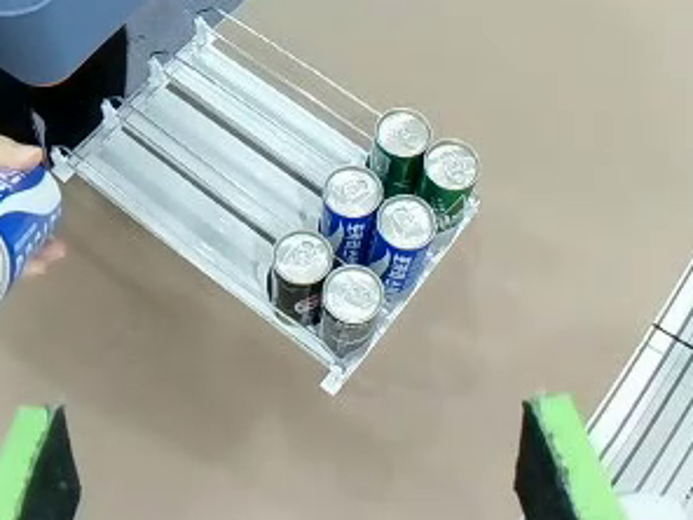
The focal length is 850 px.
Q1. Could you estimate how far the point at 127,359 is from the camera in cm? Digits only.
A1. 79.1

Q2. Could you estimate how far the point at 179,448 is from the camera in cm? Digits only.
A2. 76.4

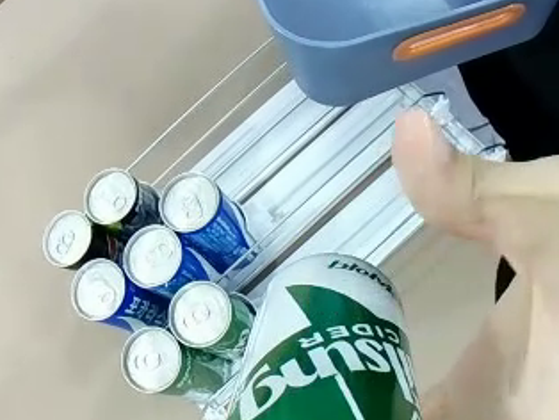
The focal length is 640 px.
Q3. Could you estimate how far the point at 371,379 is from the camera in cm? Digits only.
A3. 12.9

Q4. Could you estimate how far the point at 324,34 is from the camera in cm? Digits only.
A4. 41.9

